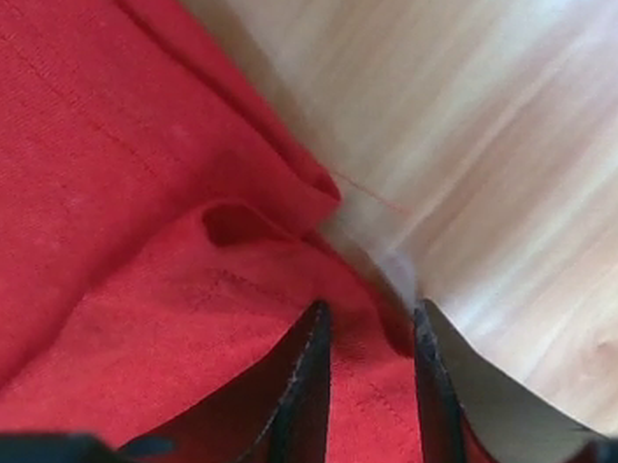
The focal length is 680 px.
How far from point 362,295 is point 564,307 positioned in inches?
1.75

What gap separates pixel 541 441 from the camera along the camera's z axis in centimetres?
7.5

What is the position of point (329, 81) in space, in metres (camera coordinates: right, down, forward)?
(0.004, -0.028, 0.126)

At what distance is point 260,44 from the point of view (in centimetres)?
12.4

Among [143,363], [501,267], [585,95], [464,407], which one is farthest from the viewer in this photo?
[143,363]

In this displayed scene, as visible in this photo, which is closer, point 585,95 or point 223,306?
point 585,95

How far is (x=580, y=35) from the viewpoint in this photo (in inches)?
4.54

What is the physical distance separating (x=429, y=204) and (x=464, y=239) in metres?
0.011

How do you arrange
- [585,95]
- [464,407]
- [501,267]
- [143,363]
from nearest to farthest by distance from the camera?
[464,407], [585,95], [501,267], [143,363]

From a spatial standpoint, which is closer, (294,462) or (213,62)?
(294,462)

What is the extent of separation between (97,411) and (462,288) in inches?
3.95

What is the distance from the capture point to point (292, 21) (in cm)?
12.1

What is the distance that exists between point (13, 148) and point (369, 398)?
0.315ft

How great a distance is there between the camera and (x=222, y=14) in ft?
0.402

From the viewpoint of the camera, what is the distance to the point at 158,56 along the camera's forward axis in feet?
0.419

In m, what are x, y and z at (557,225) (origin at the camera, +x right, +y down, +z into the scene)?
(0.051, -0.001, 0.134)

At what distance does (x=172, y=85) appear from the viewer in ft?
0.428

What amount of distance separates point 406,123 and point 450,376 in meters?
0.050

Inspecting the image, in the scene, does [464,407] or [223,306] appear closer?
[464,407]

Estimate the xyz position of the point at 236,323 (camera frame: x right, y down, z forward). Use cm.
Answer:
(-1.6, 2.1, 15.7)

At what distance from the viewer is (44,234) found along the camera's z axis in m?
0.152

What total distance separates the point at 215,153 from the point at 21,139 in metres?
0.039

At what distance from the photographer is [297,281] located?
149 millimetres
